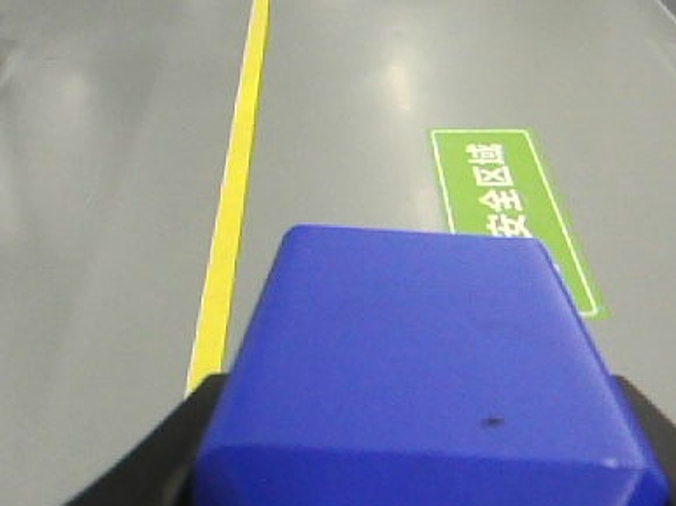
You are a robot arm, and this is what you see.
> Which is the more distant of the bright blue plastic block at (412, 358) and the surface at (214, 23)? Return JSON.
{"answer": "surface at (214, 23)"}
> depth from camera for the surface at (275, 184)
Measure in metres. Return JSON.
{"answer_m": 2.04}
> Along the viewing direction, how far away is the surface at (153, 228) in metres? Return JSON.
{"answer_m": 1.89}
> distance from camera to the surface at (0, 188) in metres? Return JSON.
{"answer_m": 2.02}
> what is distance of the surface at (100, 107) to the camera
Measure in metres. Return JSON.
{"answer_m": 2.33}
